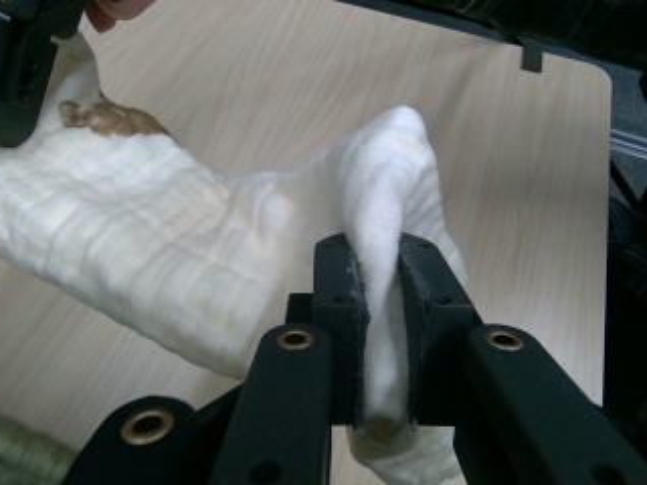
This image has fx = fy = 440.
Looking through the camera, the spot at pixel (45, 71) is about 143 millimeters away.
From the lens, the spot at pixel (344, 229) is about 111 millimeters away.
The range from the camera to the spot at pixel (247, 41) is 467 millimeters.
Of the spot at pixel (362, 184) and the spot at pixel (435, 384), the more distant from the viewpoint is the spot at pixel (362, 184).
Between the spot at pixel (146, 380) and the spot at pixel (47, 81), the one that comes first in depth is the spot at pixel (47, 81).
The direct distance between the spot at pixel (247, 41) and the spot at pixel (344, 229) works out to 423 millimeters.
